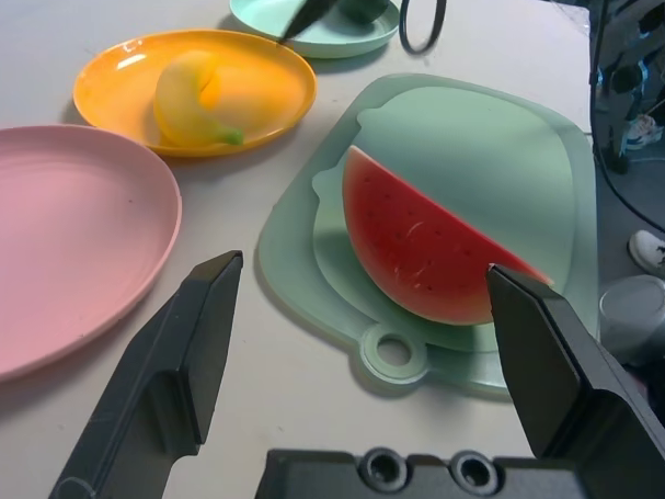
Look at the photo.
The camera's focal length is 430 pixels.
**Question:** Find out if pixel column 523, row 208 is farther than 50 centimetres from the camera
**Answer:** No.

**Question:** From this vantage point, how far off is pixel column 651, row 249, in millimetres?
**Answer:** Maybe 1385 millimetres.

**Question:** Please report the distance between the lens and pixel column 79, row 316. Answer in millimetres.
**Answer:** It's 239 millimetres away.

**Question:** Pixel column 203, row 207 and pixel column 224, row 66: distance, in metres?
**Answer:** About 0.191 metres apart.

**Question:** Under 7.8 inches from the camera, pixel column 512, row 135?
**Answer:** No.

